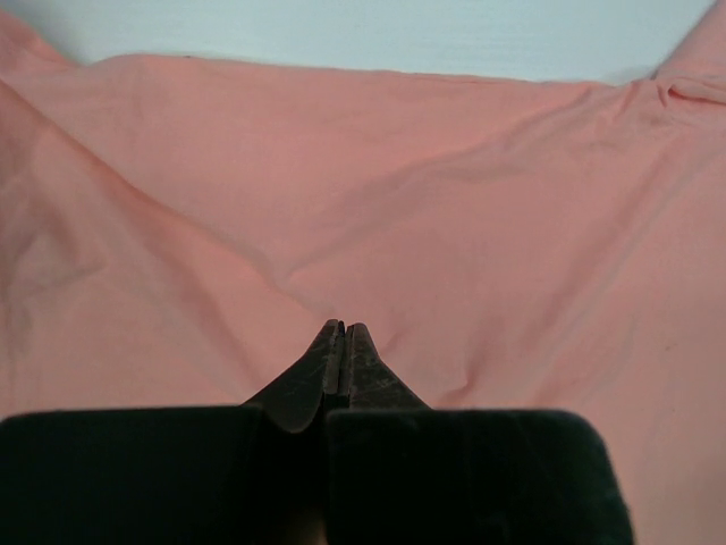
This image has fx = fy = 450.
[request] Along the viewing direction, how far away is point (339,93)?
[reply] 24.8 centimeters
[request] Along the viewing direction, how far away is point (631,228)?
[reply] 27.9 centimeters
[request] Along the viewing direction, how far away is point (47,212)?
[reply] 23.4 centimeters
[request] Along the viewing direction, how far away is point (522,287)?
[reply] 27.3 centimeters
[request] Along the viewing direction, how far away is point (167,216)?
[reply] 24.2 centimeters
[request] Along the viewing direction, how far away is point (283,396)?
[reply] 8.3 centimeters
